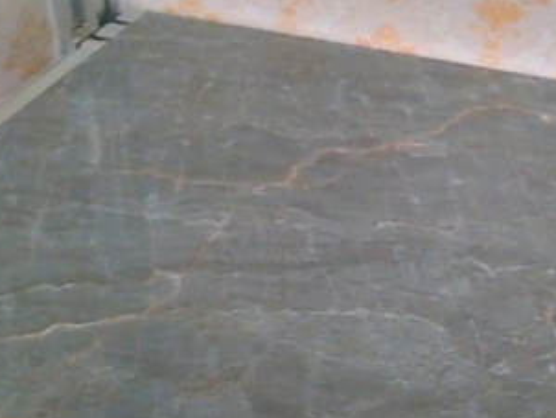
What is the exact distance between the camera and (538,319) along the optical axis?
10.41 inches

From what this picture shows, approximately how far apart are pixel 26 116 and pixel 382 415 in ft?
0.79

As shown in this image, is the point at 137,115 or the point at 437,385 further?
the point at 137,115

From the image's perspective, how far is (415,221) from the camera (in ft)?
1.02

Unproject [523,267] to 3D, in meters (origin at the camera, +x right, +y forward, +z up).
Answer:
(0.101, 0.288, -0.024)

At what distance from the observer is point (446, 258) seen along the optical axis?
29.2 centimetres

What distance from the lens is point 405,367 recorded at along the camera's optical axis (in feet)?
0.81

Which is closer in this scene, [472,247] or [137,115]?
[472,247]

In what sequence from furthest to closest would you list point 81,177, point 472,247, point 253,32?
point 253,32, point 81,177, point 472,247

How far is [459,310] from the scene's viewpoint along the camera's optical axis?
268 millimetres

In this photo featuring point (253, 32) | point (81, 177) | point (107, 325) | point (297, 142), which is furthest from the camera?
point (253, 32)

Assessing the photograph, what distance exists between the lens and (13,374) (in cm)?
24.5

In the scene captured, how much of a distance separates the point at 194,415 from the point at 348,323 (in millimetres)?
64

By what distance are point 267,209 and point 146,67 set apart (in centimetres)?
15.2

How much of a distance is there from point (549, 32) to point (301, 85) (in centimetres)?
17.8

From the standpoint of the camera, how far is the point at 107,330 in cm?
26.1

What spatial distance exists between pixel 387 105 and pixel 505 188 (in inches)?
3.61

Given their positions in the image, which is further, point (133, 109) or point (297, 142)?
point (133, 109)

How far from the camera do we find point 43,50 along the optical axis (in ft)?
1.70

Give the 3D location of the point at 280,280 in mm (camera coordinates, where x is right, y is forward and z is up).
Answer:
(2, 281, -27)

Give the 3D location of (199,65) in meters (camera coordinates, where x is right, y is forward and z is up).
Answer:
(-0.044, 0.430, 0.084)

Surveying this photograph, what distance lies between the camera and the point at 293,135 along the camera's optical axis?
368mm

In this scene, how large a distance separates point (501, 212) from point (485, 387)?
10.5 centimetres
